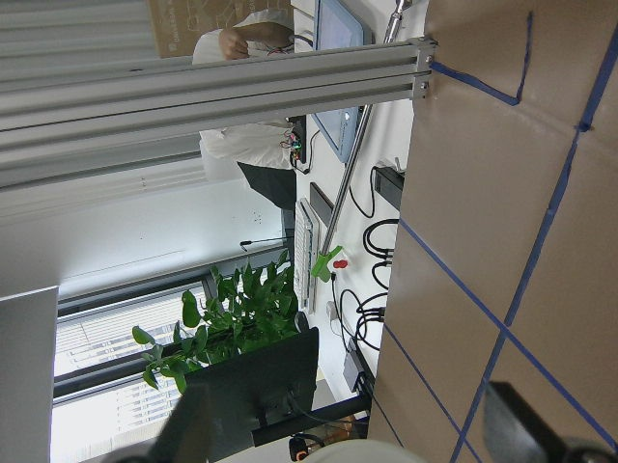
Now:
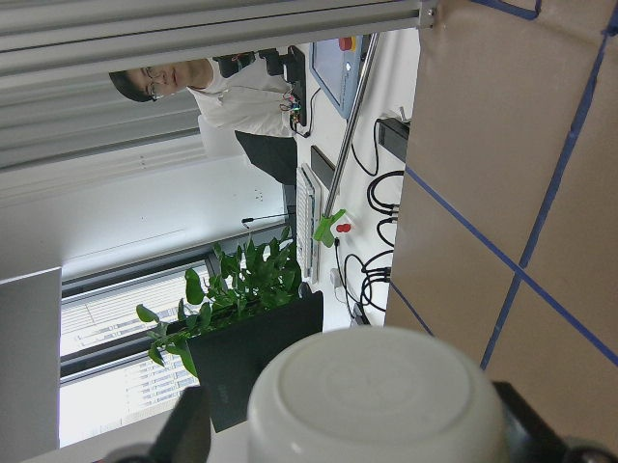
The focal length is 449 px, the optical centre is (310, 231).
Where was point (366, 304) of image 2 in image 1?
[361, 340]
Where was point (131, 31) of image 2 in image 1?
[147, 108]
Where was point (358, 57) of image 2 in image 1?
[357, 108]
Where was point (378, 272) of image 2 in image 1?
[373, 312]
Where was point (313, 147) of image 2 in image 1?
[312, 183]
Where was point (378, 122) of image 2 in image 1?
[374, 169]
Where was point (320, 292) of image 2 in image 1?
[316, 328]
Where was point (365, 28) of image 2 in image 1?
[362, 101]
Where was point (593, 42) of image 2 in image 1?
[567, 134]
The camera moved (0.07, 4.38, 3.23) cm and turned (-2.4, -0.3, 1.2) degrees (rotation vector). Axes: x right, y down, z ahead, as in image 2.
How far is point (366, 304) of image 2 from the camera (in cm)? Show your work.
In image 1: (361, 340)
Lens distortion: small
With the camera's turn undone = (361, 340) rotated by (2.4, 0.3, -1.2) degrees = (365, 319)
Disparity in y = 319 - 304 = 15 px
Pixels from centre = 319 - 231 = 88 px
Depth = (focal length * move down - pixels from centre * move ahead) / disparity = (449 * 4.38 - 88 * 3.23) / 15 = (1966.62 - 284.24) / 15 = 1682.38 / 15 = 112.2 cm
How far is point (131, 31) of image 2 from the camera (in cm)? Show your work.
In image 1: (147, 108)
Lens distortion: small
With the camera's turn undone = (147, 108) rotated by (2.4, 0.3, -1.2) degrees = (145, 91)
Disparity in y = 91 - 31 = 60 px
Pixels from centre = 91 - 231 = -140 px
Depth = (focal length * move down - pixels from centre * move ahead) / disparity = (449 * 4.38 - (-140) * 3.23) / 60 = (1966.62 - (-452.2)) / 60 = 2418.82 / 60 = 40.3 cm
